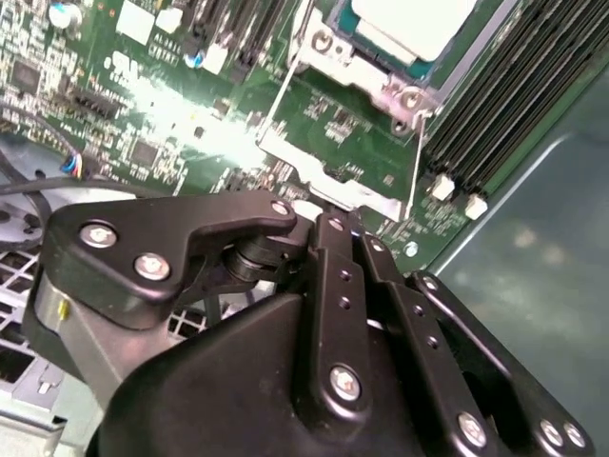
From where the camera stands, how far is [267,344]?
0.07 meters

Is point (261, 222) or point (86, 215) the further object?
point (261, 222)

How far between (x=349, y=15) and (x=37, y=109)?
0.15m

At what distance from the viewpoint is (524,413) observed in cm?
8.1

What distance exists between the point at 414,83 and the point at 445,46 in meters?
0.02

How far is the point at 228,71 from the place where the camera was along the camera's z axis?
151 millimetres

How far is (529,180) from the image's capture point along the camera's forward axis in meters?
0.18

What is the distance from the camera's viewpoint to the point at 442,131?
0.579 feet

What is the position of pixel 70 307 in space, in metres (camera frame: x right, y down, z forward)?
(-0.042, 0.015, 0.068)

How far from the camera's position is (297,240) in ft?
0.37

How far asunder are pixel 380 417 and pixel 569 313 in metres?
0.10

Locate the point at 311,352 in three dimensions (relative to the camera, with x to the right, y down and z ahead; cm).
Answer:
(0.2, 2.2, 6.6)

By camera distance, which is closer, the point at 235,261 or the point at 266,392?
the point at 266,392

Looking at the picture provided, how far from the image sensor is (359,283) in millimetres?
94

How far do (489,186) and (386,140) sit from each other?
2.33 inches

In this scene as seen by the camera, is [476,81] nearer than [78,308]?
No

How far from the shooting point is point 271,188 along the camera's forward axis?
19.3cm

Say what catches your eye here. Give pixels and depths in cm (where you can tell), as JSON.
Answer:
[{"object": "cpu cover", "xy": [328, 177]}, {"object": "wire lever", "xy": [276, 101]}, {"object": "green board", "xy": [190, 105], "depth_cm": 17.3}]
